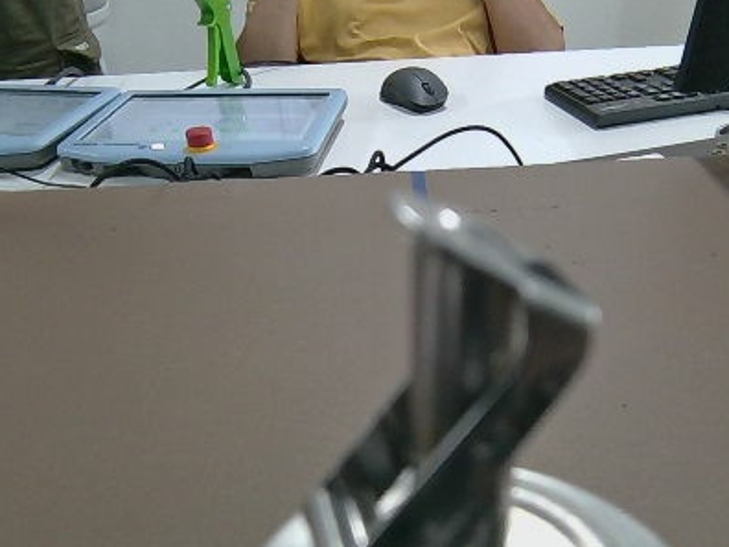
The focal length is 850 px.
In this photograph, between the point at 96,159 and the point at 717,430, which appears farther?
the point at 96,159

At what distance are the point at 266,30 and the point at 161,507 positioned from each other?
1.179 m

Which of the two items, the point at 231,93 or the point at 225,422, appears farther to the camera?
the point at 231,93

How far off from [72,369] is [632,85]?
2.852ft

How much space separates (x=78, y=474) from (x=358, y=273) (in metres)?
0.214

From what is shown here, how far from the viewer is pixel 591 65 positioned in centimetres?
124.2

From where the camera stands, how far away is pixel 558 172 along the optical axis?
64.9cm

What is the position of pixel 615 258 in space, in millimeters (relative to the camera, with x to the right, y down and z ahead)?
(155, -9, 526)

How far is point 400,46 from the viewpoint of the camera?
1.421m

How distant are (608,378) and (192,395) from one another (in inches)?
8.15

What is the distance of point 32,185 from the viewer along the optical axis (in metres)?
0.938

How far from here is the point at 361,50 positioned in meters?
1.431

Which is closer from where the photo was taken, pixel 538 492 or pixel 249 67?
pixel 538 492

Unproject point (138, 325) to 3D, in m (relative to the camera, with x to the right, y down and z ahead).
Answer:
(-0.128, 0.029, 0.484)

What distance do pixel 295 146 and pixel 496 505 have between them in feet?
2.545

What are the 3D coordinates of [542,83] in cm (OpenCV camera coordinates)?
(24.3, -25.9, 118.1)

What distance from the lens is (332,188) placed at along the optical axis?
0.642 m

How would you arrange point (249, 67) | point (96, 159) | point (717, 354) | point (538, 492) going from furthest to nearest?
1. point (249, 67)
2. point (96, 159)
3. point (717, 354)
4. point (538, 492)

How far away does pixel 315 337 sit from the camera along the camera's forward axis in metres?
0.464

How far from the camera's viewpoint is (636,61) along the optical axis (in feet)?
4.099

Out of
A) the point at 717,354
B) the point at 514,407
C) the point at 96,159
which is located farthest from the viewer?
the point at 96,159

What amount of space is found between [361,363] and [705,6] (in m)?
0.413

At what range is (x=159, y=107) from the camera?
106.6 cm
